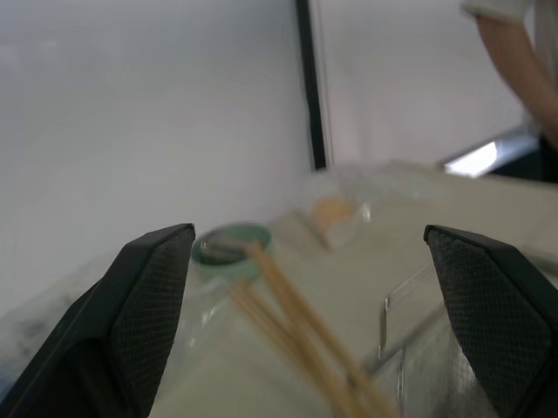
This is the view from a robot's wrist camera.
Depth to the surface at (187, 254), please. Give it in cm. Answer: I'd say 9.8 cm.
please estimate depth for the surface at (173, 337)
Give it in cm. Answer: About 8.4 cm.
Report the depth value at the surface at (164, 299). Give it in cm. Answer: Somewhere near 7.8 cm.
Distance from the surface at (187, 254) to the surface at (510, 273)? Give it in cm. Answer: Looks like 7.8 cm.
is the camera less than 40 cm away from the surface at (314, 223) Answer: No
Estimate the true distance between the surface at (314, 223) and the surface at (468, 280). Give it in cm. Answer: I'd say 54.0 cm.
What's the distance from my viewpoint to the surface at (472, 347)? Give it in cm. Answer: About 8.0 cm.
